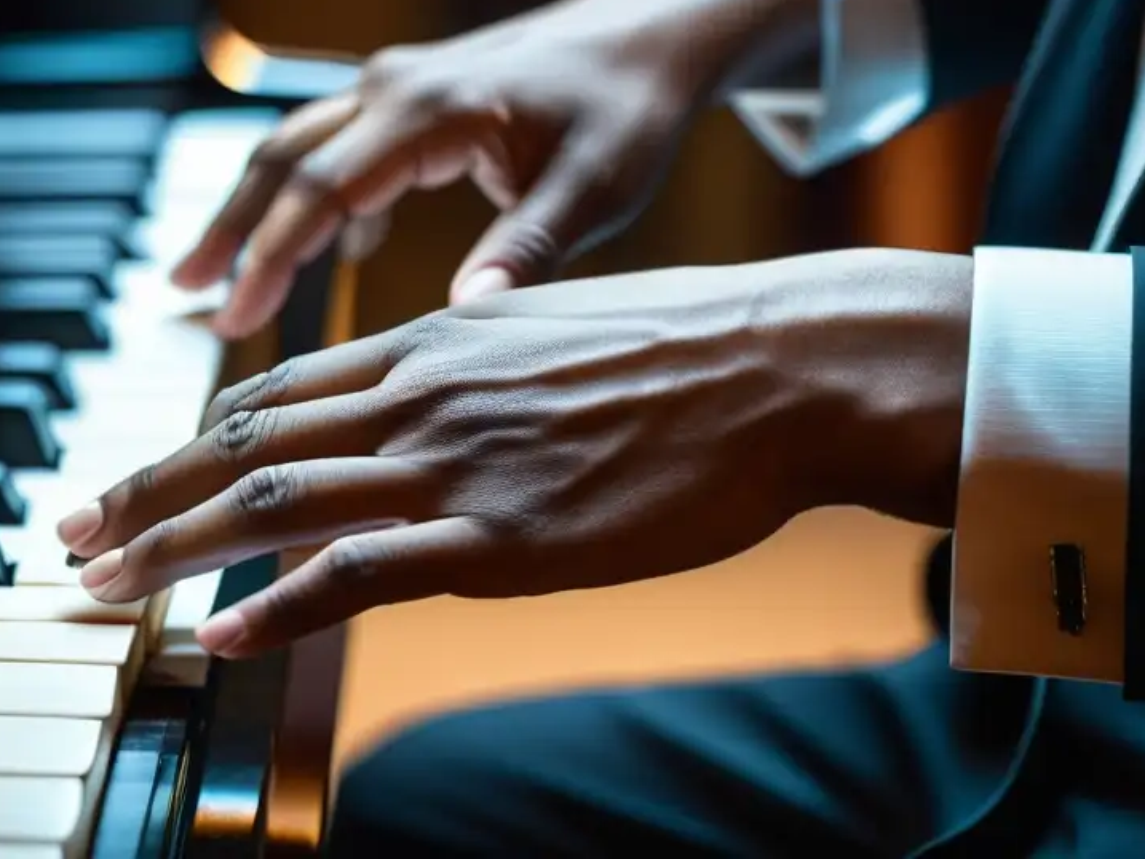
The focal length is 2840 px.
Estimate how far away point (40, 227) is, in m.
0.904
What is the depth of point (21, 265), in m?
0.877
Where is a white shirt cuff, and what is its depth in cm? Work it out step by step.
Location: (1043, 460)
Opposite edges: (1030, 672), (1054, 251)
Size in the image = √((1054 − 1030)² + (672 − 251)²) = 422 px
Actual size ≈ 10.1 cm
Depth = focal length × actual size ÷ size in the image = 2840 × 10.1 ÷ 422 = 68.0 cm
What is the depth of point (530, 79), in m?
0.837
